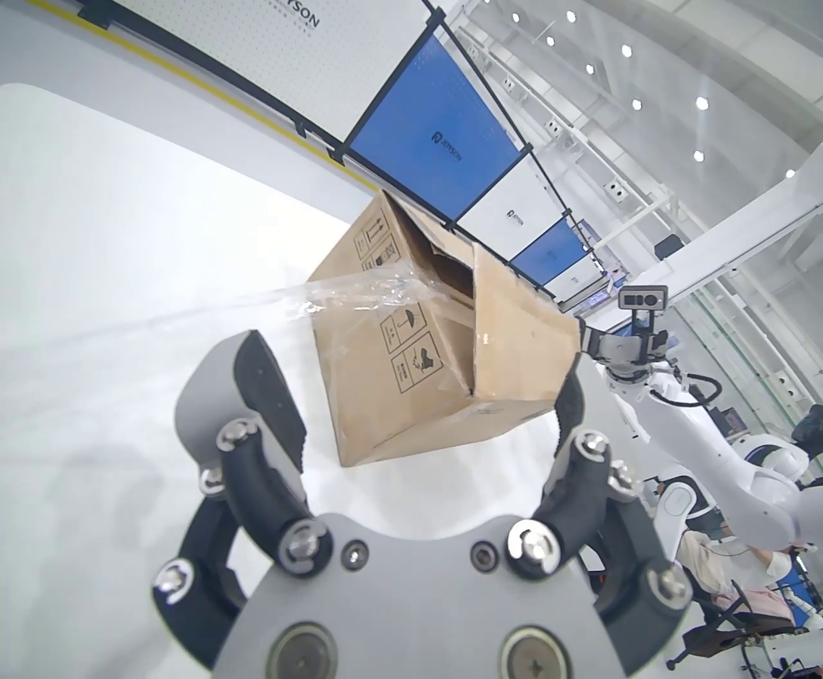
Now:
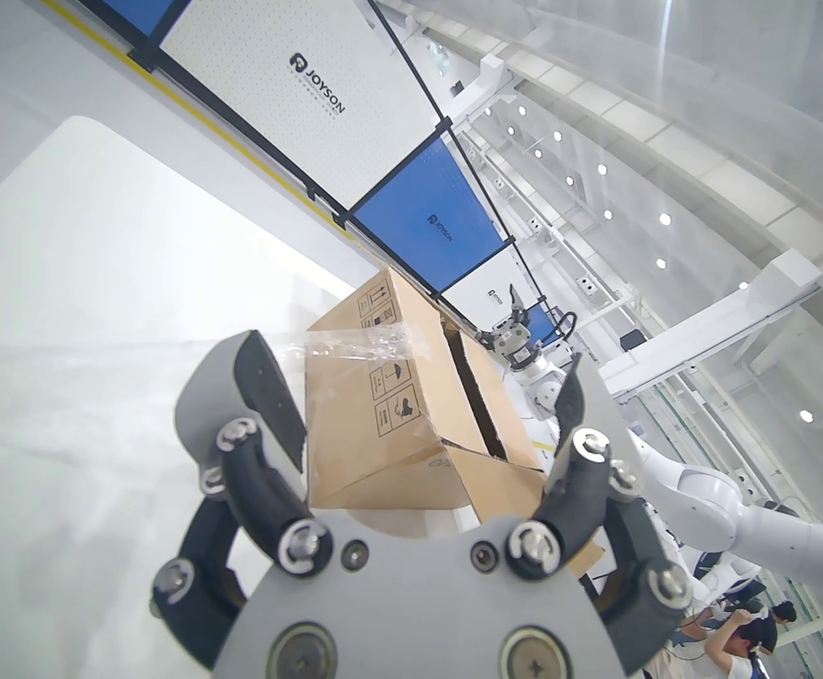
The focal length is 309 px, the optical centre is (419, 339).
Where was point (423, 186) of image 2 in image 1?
[422, 99]
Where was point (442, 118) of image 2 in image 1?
[433, 11]
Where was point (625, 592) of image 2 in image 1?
on the gripper
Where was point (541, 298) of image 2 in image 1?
[566, 212]
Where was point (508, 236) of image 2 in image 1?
[524, 145]
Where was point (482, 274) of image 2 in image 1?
[499, 194]
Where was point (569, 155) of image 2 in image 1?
[587, 38]
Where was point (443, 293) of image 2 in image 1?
[459, 221]
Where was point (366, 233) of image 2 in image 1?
[367, 166]
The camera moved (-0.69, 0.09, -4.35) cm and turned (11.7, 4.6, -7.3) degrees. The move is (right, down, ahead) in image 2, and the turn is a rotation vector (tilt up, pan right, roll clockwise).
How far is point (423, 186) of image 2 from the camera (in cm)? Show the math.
Same point in image 1: (422, 99)
Lens distortion: small
Without the rotation = (422, 99) rotated by (-11.7, -4.6, 7.3) degrees = (421, 188)
Disparity in x = 421 − 423 = -2 px, too small to triangulate
Depth ≈ 252.4 cm
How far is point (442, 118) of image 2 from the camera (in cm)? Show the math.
Same point in image 1: (433, 11)
Lens distortion: too large to triangulate
Depth ≈ 215.6 cm
